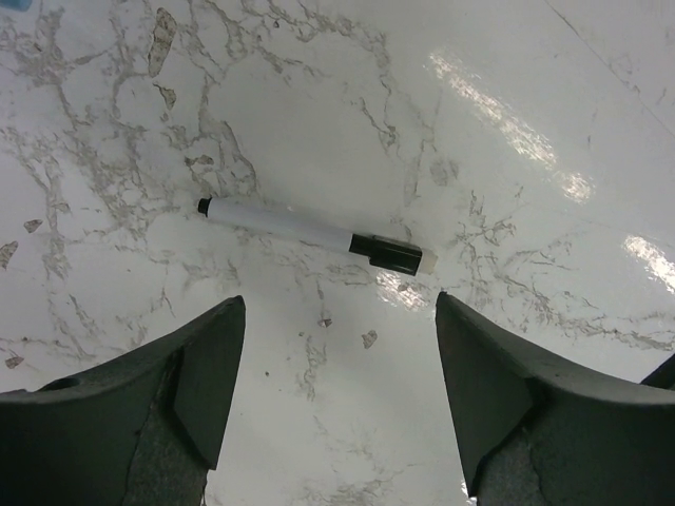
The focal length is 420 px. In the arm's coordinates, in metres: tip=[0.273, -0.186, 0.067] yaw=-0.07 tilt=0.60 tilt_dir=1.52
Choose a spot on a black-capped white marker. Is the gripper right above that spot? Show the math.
Black-capped white marker: pixel (387, 253)
Where the gripper would land: (342, 260)
Offset right in the picture ≈ 0.022 m
Offset up in the picture ≈ 0.008 m
Picture right, in the arm's axes = (cos(yaw), sin(yaw)) = (cos(-0.07), sin(-0.07)) = (0.998, -0.070)
Picture up, in the arm's axes = (-sin(yaw), cos(yaw)) = (0.070, 0.998)
Move = offset right × picture right + offset up × picture up = 0.022 × (0.998, -0.070) + 0.008 × (0.070, 0.998) = (0.023, 0.006) m
Target = tip + move = (0.273, -0.186) + (0.023, 0.006) = (0.296, -0.180) m
Length of the move = √(0.023² + 0.006²) = 0.024 m
Lined up (within 0.02 m)? 0.024 ≥ 0.02, so no
